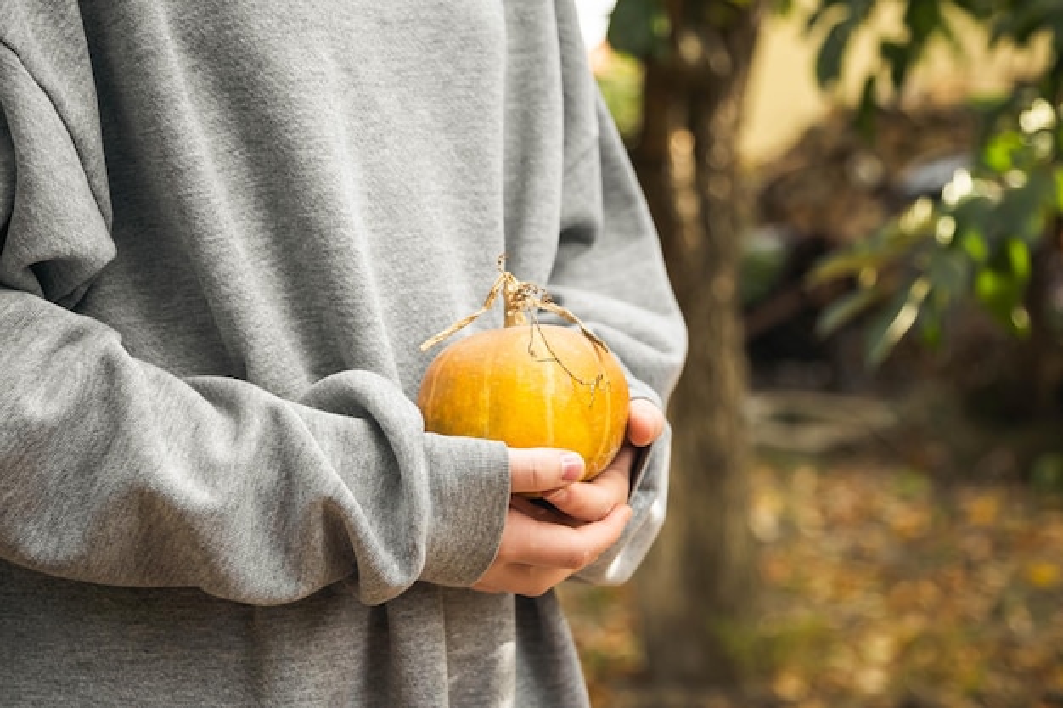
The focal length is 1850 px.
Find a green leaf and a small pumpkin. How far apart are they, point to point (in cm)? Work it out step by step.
Green leaf: at (895, 320), depth ≈ 198.2 cm
Small pumpkin: at (528, 381), depth ≈ 118.5 cm
Difference across the image ≈ 39.6 cm
Depth difference = 198.2 - 118.5 = 79.7 cm
Total distance = √(difference across the image² + depth difference²) = √(39.6² + 79.7²) = 89.0 cm
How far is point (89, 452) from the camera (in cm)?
109.6
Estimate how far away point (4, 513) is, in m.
1.088
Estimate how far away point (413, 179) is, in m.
1.274
